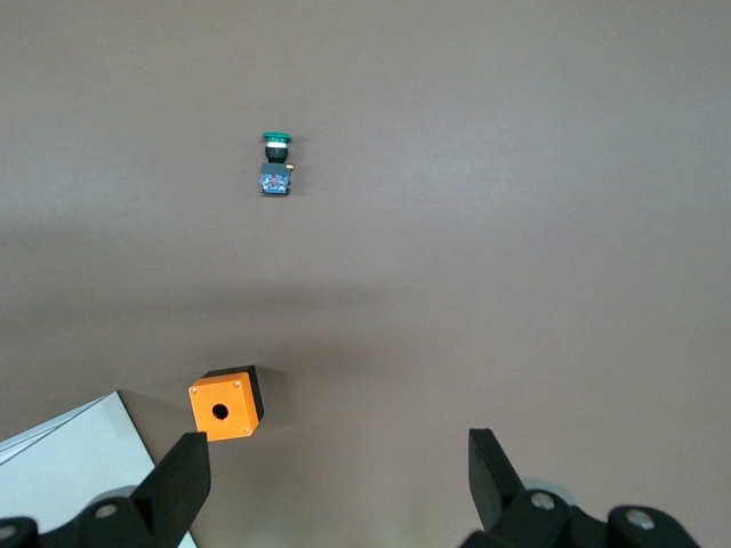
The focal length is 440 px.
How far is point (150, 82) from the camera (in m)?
0.589
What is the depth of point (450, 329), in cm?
61.6
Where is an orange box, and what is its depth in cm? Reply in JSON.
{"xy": [226, 405], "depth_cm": 57.6}
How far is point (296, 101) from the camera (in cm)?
58.5
